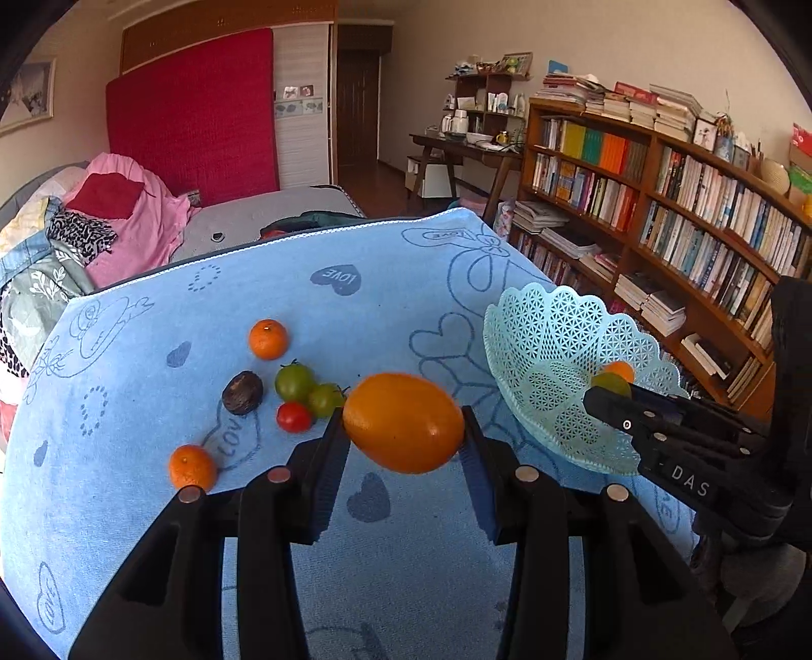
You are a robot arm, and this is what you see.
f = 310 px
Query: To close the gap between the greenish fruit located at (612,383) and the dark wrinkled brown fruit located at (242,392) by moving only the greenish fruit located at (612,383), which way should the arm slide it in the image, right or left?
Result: left
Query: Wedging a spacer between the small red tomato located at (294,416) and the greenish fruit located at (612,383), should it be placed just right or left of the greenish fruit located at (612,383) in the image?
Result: left
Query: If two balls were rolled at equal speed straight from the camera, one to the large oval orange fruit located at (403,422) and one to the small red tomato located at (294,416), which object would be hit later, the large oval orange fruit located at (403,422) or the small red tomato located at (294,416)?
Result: the small red tomato
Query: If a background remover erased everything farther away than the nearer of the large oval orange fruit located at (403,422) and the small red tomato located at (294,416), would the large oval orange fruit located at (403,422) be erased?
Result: no
